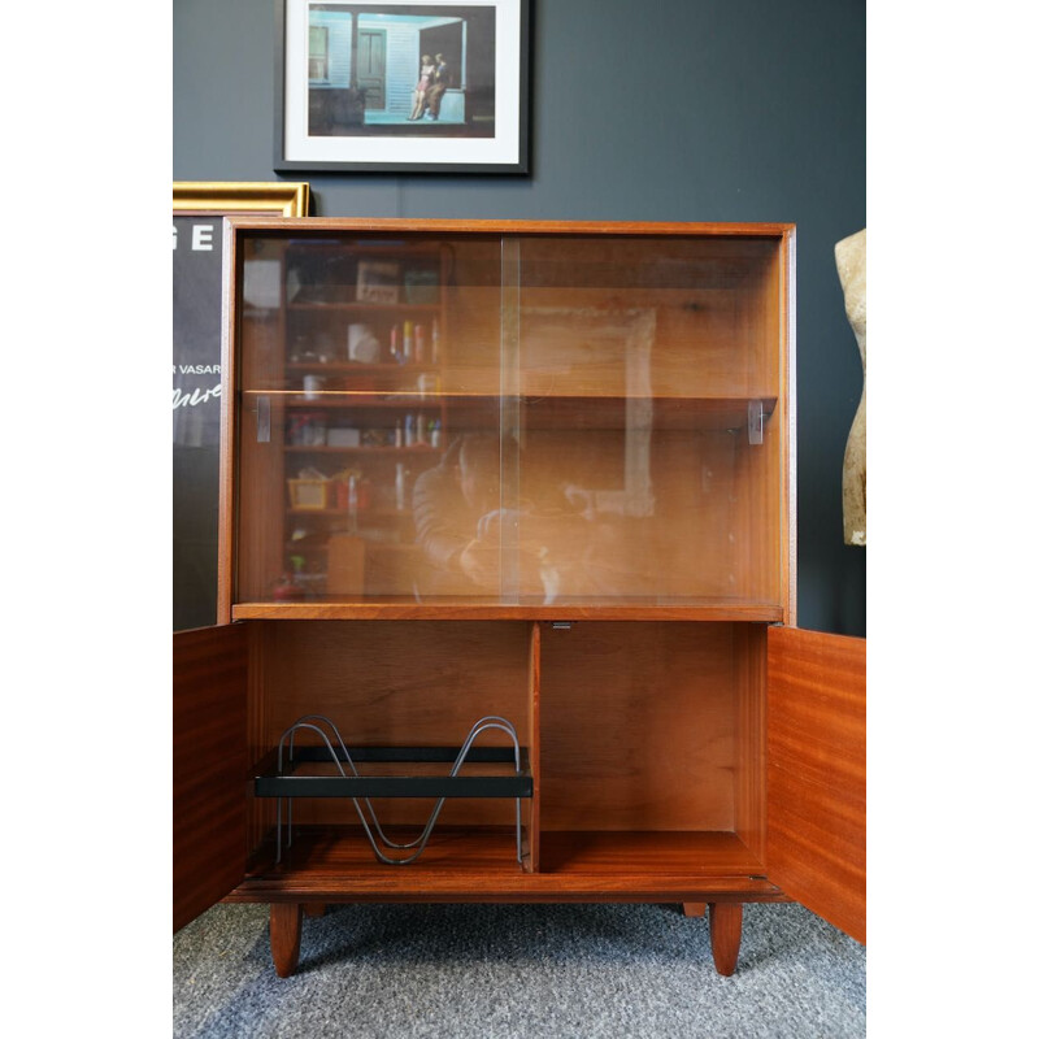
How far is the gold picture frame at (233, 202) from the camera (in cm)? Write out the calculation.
Opposite edges: (172, 199), (311, 199)
Physical size: about 28.8 cm
Size in the image = 311 - 172 = 139 px
Focal length: about 750 px
Distance = focal length * physical size / size in the image = 750 * 28.8 / 139 = 155.4 cm
